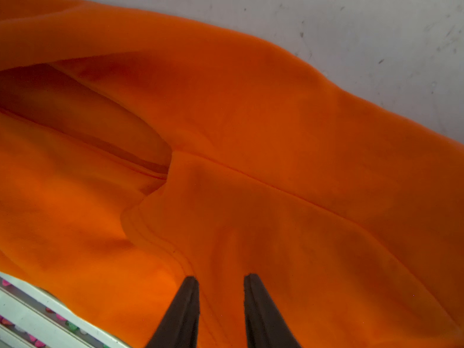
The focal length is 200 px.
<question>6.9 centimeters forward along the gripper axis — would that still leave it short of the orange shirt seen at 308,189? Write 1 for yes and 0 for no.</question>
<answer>0</answer>
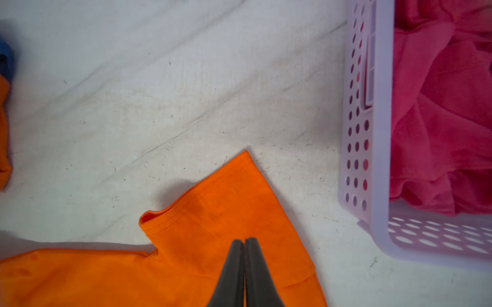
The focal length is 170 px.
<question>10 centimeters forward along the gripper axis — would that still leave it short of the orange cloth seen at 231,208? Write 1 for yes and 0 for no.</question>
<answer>0</answer>
